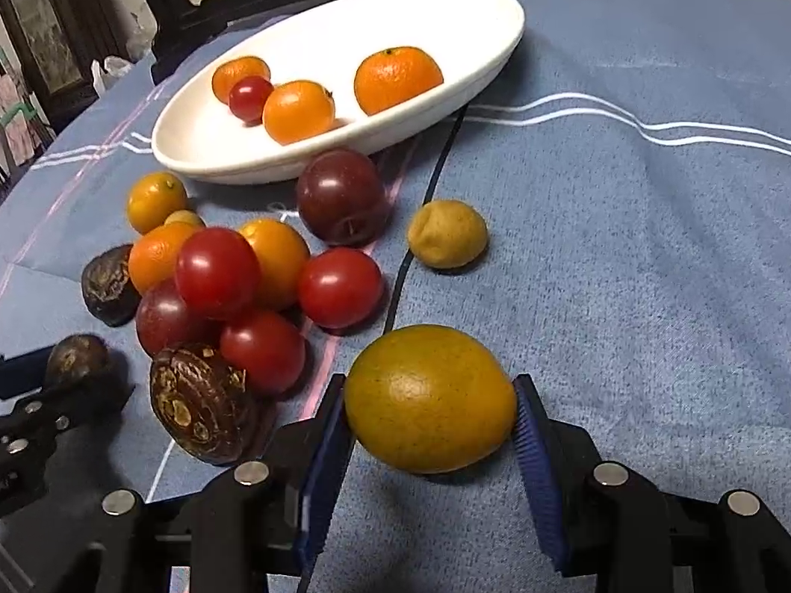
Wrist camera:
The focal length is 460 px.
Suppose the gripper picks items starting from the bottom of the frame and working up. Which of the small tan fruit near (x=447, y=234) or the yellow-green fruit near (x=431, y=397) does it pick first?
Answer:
The yellow-green fruit.
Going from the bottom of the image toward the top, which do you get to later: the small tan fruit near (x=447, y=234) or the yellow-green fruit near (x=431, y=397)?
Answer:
The small tan fruit.
